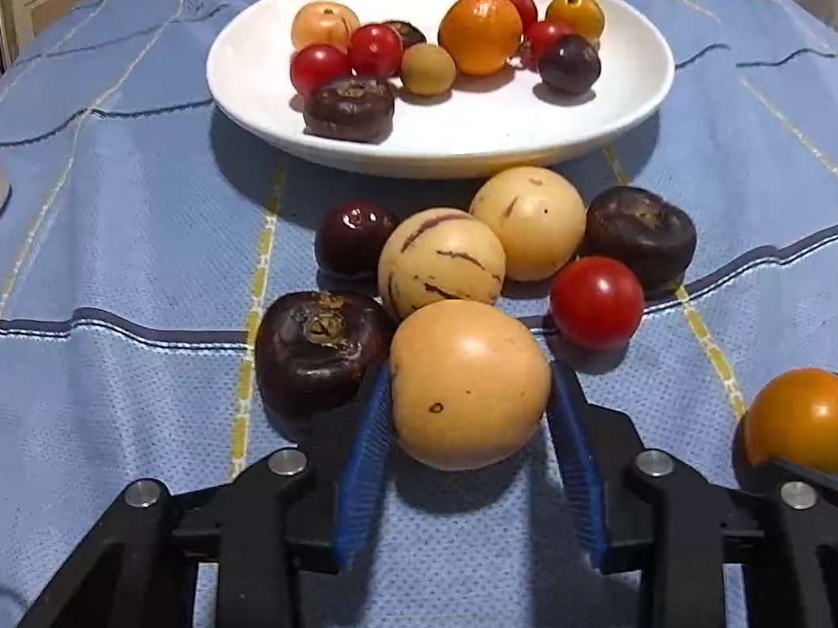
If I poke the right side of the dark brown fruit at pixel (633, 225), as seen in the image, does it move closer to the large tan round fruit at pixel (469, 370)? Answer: yes
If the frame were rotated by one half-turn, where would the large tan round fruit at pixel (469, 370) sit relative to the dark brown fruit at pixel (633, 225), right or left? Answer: right
